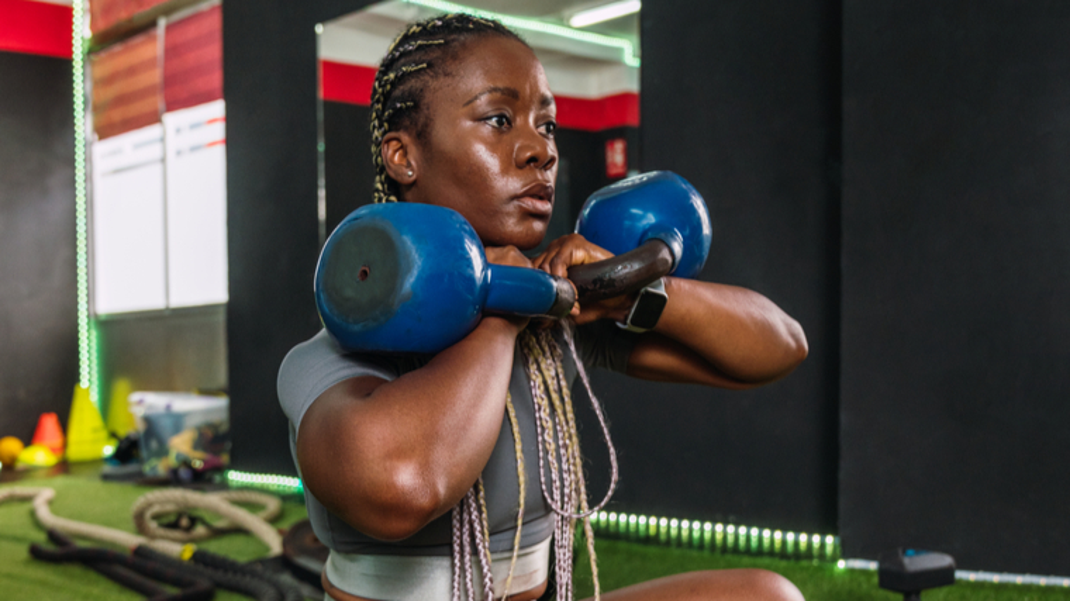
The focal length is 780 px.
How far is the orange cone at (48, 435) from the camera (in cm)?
493.4
